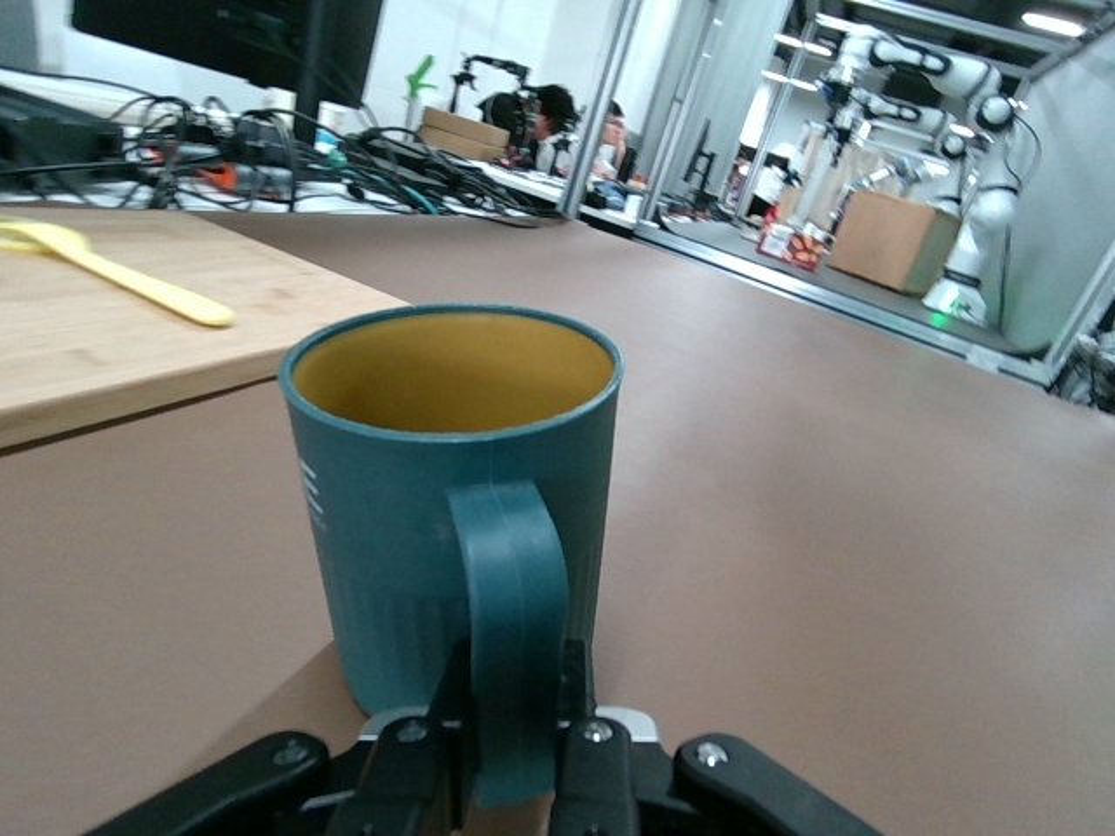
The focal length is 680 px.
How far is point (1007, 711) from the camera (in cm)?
27.6
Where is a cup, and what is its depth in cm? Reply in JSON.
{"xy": [471, 448], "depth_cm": 13.0}
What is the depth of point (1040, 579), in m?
0.419
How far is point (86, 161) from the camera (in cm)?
57.8
